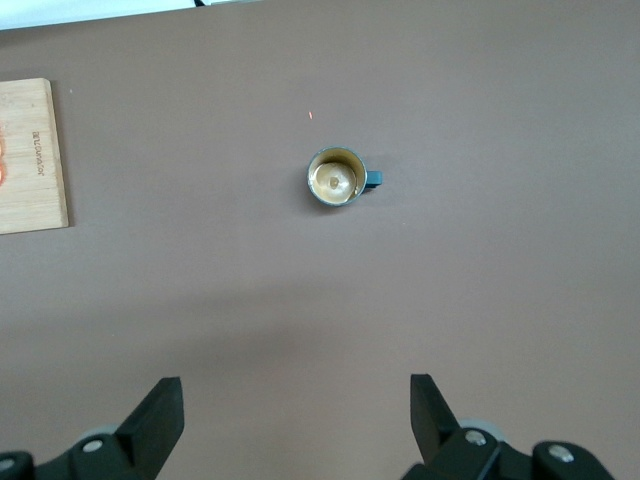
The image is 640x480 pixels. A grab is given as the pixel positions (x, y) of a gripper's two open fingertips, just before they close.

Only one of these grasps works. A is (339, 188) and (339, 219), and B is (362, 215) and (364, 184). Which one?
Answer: A

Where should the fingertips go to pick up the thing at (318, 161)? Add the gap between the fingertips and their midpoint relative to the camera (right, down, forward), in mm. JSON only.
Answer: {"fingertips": [[340, 175], [346, 136]], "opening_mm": 60, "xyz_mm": [33, -133, 599]}

